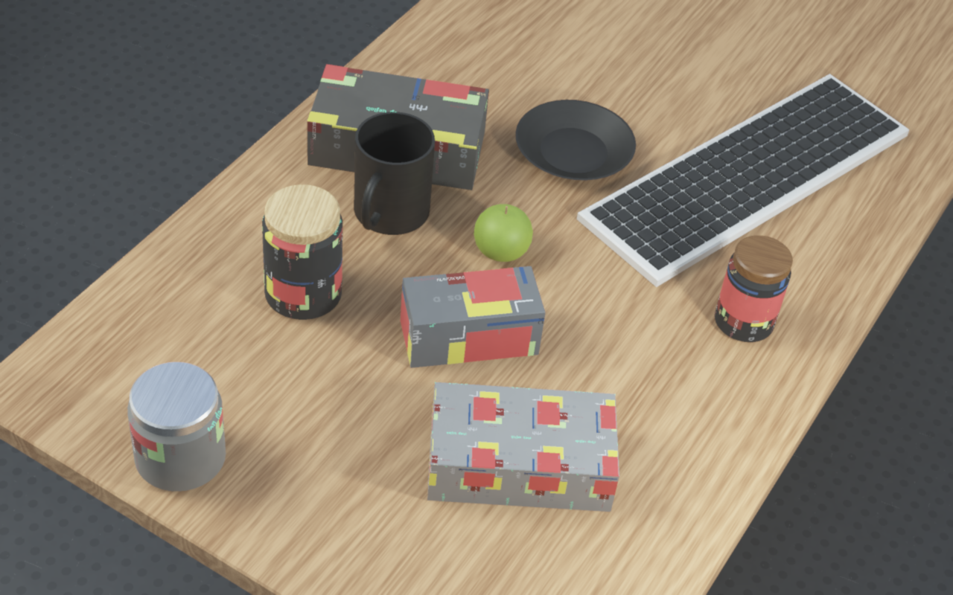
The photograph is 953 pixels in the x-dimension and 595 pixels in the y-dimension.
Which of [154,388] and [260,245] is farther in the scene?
[260,245]

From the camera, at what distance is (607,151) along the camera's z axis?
1.832 meters

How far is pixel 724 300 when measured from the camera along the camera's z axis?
5.319ft

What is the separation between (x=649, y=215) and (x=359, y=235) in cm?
32.8

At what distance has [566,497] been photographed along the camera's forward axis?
1467mm

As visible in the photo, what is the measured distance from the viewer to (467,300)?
156.5 centimetres

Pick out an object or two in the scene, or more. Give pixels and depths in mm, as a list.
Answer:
- jar (753, 288): 1580 mm
- keyboard (740, 178): 1797 mm

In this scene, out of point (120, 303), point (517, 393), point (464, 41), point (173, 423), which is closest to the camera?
point (173, 423)

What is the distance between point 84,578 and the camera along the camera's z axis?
6.936ft

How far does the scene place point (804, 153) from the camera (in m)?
1.837

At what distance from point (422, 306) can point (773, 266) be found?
360 mm

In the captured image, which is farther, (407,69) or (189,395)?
(407,69)

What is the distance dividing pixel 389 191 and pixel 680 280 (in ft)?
1.099

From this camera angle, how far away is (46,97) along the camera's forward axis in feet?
9.123

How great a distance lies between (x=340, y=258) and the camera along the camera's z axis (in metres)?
1.589

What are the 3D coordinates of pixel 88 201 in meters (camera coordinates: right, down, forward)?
(-0.656, -0.162, 2.608)

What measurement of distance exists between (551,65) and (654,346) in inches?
18.63

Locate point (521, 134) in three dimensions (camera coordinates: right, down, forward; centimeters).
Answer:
(5.3, -19.2, 181.8)
